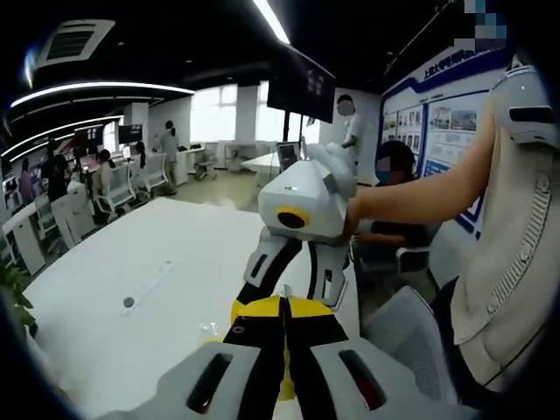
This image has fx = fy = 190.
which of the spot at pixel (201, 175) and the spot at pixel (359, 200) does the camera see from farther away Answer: The spot at pixel (201, 175).
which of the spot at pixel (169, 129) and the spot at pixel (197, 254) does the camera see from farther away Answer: The spot at pixel (169, 129).
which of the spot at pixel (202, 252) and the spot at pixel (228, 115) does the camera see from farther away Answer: The spot at pixel (228, 115).
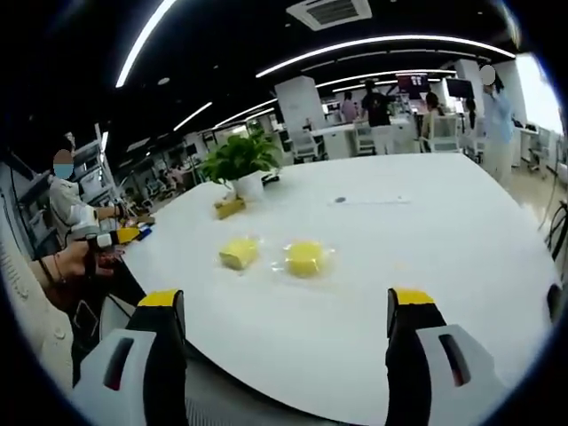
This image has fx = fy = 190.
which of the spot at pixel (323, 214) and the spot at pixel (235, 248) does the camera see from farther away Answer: The spot at pixel (323, 214).
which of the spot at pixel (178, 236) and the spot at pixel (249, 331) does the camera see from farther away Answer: The spot at pixel (178, 236).
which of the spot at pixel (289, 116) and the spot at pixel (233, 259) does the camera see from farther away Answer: The spot at pixel (289, 116).
